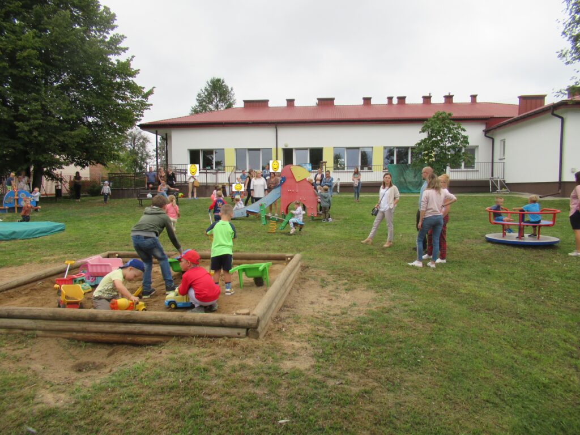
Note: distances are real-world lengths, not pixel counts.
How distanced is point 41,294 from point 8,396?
3.19 metres

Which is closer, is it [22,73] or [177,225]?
[177,225]

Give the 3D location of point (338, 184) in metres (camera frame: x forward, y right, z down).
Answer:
(26.94, 3.34, -2.22)

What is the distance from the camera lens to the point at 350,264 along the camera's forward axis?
8094 millimetres

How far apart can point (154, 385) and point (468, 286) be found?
5183 mm

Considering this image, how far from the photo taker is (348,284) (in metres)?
6.74

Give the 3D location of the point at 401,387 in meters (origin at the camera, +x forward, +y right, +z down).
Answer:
(3.57, 1.01, 1.53)

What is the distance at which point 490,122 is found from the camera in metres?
28.6

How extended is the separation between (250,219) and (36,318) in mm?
10968

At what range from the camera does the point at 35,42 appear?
21.0 metres

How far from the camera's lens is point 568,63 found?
60.2 feet

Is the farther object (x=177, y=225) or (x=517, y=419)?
(x=177, y=225)

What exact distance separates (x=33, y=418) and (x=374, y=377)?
289 centimetres

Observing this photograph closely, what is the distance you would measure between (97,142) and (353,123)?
17.4 m

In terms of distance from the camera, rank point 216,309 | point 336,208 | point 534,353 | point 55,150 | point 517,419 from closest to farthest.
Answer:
point 517,419 < point 534,353 < point 216,309 < point 336,208 < point 55,150

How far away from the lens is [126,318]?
14.5 feet

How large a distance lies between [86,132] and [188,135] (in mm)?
8464

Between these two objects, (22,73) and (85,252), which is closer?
(85,252)

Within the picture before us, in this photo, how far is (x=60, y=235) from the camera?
1237 cm

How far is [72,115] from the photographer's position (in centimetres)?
2169

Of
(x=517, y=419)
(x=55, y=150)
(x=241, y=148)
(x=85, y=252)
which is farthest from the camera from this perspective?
(x=241, y=148)

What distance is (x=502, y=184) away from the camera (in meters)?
26.9

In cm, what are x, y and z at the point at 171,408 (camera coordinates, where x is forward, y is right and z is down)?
(322, -97, 156)
